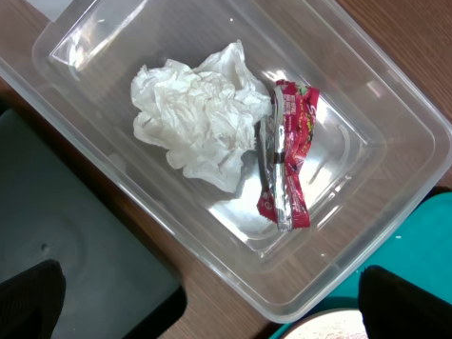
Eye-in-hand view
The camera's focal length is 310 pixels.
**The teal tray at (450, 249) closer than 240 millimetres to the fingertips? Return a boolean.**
false

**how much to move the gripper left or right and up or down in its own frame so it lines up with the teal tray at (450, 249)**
right by 251 millimetres / down by 147 millimetres

